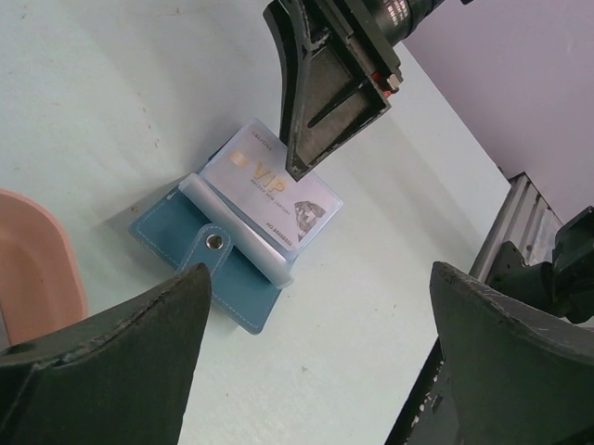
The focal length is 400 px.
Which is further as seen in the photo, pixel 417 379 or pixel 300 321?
pixel 417 379

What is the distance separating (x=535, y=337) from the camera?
76 mm

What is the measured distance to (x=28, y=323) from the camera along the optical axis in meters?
0.213

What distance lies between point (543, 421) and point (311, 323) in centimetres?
24.6

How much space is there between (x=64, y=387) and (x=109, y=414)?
17 mm

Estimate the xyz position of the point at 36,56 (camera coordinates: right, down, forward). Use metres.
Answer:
(-0.177, -0.113, 0.282)

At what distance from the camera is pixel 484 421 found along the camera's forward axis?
9.7 cm

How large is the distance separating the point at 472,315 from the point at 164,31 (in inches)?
14.06

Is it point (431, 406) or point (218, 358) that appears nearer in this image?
point (218, 358)

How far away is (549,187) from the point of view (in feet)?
2.162

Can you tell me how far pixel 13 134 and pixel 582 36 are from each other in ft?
2.222

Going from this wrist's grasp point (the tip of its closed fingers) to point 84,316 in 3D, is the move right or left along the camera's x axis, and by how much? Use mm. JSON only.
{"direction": "left", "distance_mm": 113}

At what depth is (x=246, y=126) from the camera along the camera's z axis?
344mm

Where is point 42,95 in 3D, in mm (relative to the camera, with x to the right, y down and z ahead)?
(-167, -84, 273)

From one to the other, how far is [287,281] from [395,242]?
170 millimetres

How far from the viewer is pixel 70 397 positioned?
69mm

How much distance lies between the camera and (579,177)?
624mm

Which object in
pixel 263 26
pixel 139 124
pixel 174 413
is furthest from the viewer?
pixel 263 26

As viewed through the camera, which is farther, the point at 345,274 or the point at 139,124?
the point at 345,274

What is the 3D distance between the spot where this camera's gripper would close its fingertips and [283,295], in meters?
0.163

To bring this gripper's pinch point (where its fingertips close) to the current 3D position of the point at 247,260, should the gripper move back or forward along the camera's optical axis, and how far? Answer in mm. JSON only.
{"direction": "forward", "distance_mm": 123}

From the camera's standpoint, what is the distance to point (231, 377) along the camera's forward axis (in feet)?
0.850

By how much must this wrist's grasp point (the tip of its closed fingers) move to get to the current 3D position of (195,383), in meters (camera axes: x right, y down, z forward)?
(-0.070, 0.080, 0.098)

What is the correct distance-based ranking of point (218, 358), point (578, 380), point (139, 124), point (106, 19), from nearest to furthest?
point (578, 380), point (218, 358), point (139, 124), point (106, 19)

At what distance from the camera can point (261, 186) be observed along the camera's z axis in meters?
0.320

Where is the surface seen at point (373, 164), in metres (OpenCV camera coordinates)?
(0.086, -0.065, 0.442)

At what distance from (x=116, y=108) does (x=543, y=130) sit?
0.627 m
